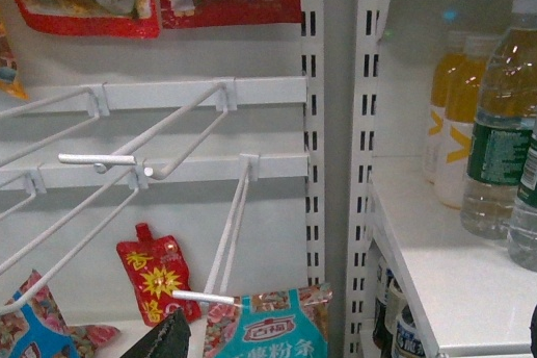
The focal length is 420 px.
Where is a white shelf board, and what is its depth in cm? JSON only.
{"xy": [473, 301], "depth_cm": 34.7}
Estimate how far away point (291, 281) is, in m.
0.691
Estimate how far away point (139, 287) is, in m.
0.641
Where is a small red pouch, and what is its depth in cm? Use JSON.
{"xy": [155, 264], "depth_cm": 62.9}
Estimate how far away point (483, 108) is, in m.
0.385
